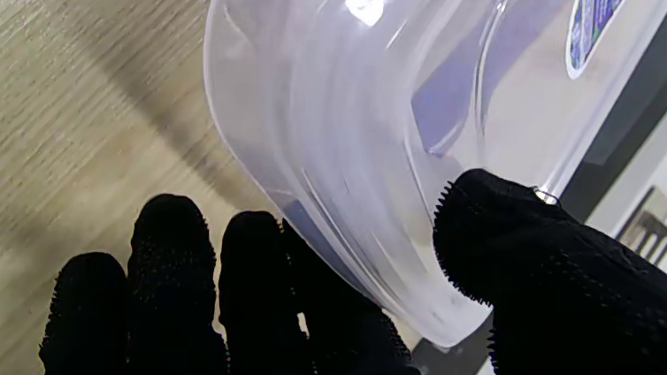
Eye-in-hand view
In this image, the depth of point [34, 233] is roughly 0.145 m.
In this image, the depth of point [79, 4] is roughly 0.127 m.
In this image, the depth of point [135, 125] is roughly 0.152 m.
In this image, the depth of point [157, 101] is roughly 0.154 m.
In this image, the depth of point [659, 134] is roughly 0.507 m.
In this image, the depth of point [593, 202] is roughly 0.489 m.
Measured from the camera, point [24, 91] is 0.127 m away.
